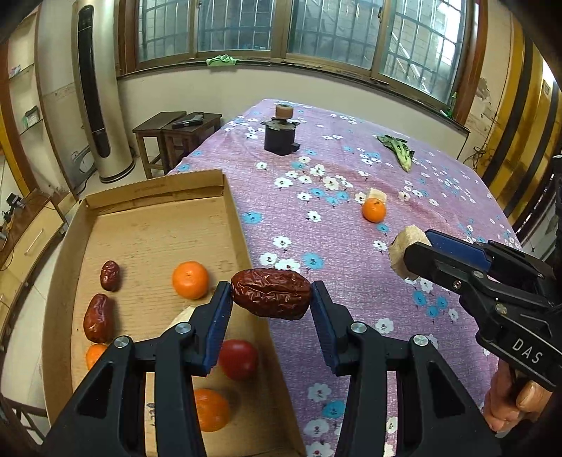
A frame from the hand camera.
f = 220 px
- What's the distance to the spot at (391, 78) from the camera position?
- 977 millimetres.
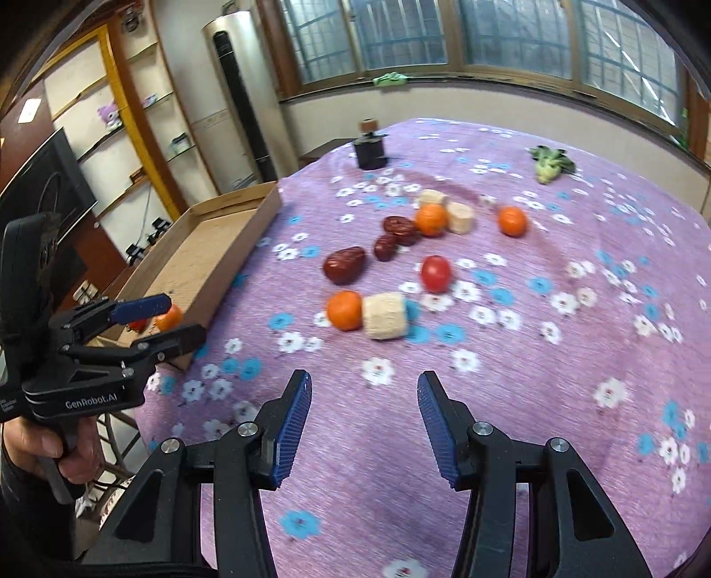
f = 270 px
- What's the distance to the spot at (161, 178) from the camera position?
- 1415 millimetres.
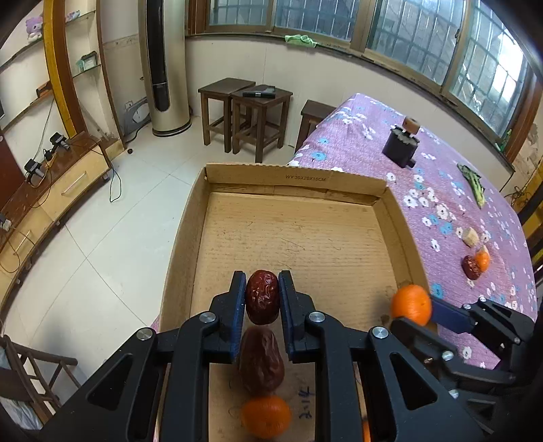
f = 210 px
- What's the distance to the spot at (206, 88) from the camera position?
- 1175 millimetres.
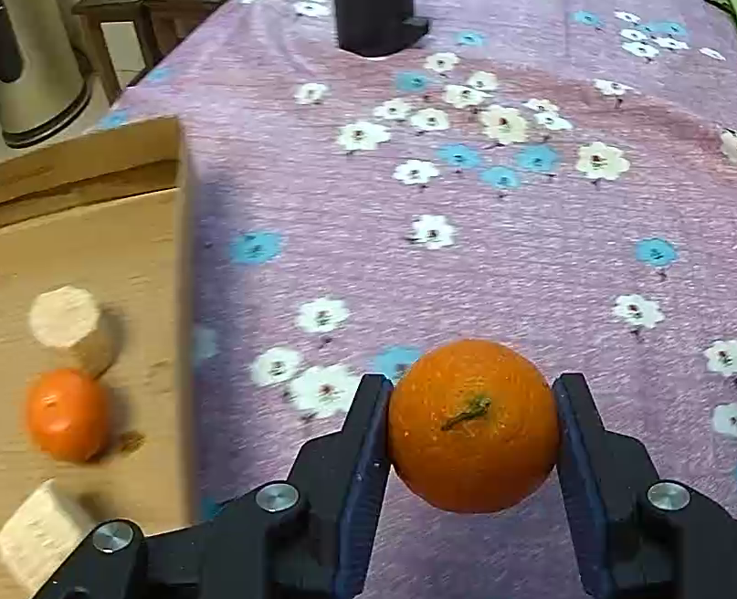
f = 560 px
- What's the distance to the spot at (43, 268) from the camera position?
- 248 millimetres.
